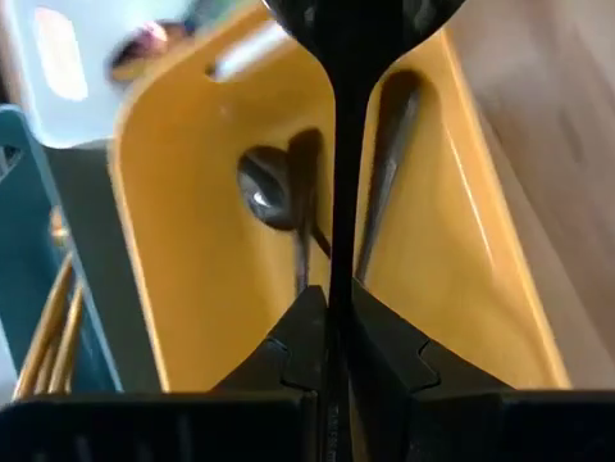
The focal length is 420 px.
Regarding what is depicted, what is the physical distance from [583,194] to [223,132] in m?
0.161

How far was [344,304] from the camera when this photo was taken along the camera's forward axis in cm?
9.3

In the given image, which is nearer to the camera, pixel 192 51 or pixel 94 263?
pixel 192 51

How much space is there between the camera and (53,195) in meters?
0.202

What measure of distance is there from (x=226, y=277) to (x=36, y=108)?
0.126 metres

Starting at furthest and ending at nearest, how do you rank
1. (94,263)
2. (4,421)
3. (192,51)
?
(94,263)
(192,51)
(4,421)

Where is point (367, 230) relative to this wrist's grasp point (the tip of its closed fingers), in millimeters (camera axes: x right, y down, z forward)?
(21, -20, 95)

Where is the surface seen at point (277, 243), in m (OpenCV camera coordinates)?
(-0.017, 0.007, 0.228)

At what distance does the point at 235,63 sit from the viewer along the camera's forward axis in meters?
0.171

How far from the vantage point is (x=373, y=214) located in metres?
0.203

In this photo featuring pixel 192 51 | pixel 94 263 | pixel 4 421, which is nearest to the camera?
pixel 4 421

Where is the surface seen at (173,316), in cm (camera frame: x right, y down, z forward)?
(-5.9, 3.7, 18.0)

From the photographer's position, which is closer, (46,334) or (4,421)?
(4,421)

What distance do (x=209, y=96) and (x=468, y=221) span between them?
0.128m

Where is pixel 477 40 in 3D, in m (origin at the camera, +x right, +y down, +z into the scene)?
(0.076, -0.085, 0.186)

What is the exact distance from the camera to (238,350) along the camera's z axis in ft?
0.661

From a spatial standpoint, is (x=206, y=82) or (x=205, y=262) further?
(x=205, y=262)

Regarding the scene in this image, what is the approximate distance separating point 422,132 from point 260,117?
0.079 metres

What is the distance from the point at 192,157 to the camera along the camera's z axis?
20.8 centimetres

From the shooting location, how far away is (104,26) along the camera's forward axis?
0.246 meters

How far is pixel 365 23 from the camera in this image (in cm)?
7.5

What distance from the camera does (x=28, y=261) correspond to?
30.5 centimetres

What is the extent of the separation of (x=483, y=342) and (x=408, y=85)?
0.119 meters

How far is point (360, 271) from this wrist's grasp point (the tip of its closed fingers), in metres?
0.098

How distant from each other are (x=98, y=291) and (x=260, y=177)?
0.320 feet

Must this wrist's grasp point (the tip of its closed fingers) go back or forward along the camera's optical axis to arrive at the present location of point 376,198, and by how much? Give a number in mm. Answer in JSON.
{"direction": "forward", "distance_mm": 93}

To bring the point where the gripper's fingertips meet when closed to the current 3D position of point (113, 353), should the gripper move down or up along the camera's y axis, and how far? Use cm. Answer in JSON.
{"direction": "down", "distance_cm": 3.7}
